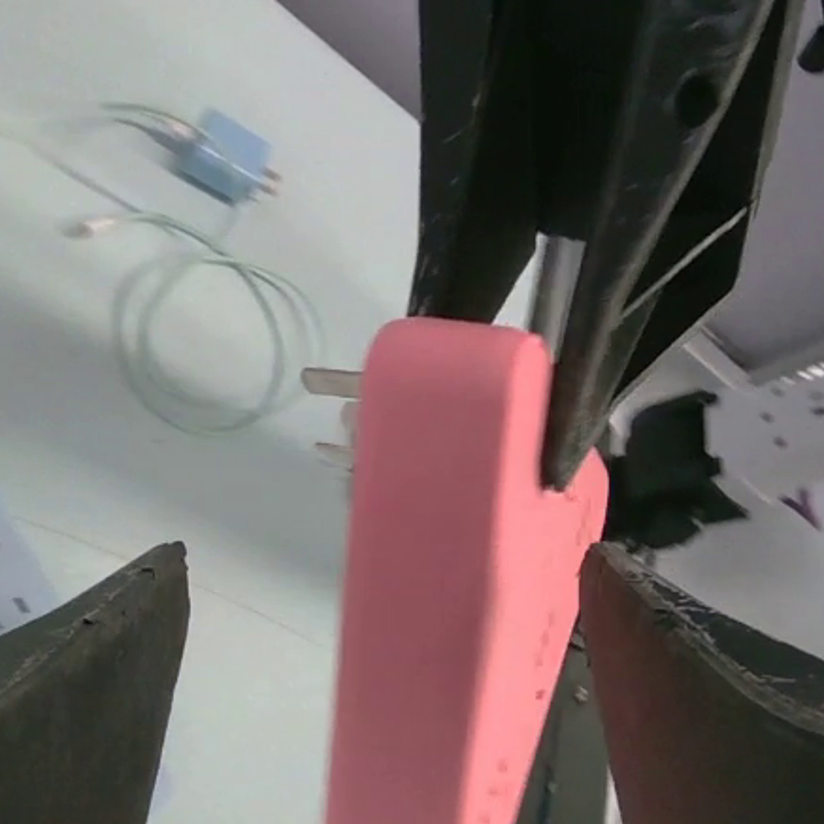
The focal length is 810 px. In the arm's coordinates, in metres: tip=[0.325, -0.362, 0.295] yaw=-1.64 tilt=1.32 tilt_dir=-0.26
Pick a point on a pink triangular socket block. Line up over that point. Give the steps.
Pink triangular socket block: pixel (470, 542)
Spot straight below the gripper: (364, 563)
Error right in the picture ≈ 0.015 m
Error up in the picture ≈ 0.003 m
Picture right, in the arm's axes = (cos(yaw), sin(yaw)) = (cos(-1.64), sin(-1.64)) = (-0.069, -0.998)
Picture up, in the arm's axes = (-sin(yaw), cos(yaw)) = (0.998, -0.069)
Move = error right * picture right + error up * picture up = 0.015 * (-0.069, -0.998) + 0.003 * (0.998, -0.069) = (0.002, -0.015) m
New position = tip + move = (0.325, -0.362) + (0.002, -0.015) = (0.327, -0.377) m
Length of the move = sqrt(0.002^2 + (-0.015)^2) = 0.015 m
Already lined up (within 0.02 m)? 0.015 < 0.02, so yes
